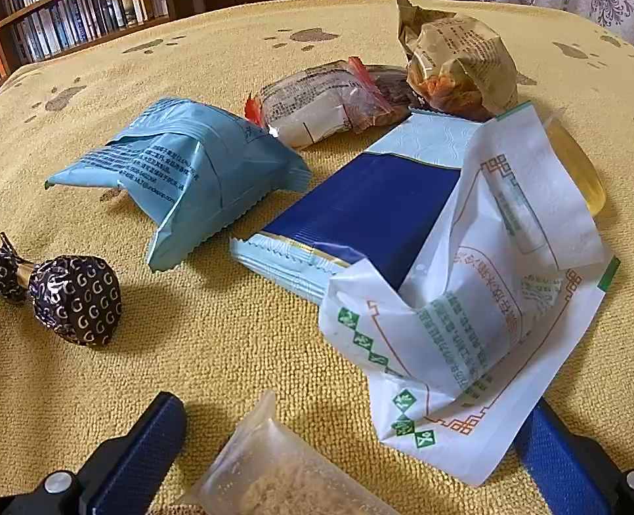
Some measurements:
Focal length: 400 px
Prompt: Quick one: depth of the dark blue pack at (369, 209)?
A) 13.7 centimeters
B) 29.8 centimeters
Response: A

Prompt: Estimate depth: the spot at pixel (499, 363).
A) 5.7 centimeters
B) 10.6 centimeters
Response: B

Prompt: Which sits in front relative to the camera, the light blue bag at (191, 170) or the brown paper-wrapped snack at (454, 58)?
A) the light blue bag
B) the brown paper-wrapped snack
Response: A

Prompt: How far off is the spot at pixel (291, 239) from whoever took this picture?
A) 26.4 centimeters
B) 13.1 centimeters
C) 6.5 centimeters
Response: B

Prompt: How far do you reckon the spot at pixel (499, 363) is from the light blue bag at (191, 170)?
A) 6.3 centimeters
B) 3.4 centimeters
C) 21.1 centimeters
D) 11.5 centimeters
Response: D

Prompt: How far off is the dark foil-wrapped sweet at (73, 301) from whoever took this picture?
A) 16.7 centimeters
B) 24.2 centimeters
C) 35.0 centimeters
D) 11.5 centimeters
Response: D

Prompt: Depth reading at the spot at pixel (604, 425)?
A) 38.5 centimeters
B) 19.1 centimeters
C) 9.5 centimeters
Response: C

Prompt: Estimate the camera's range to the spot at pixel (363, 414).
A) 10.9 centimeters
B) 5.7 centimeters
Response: A

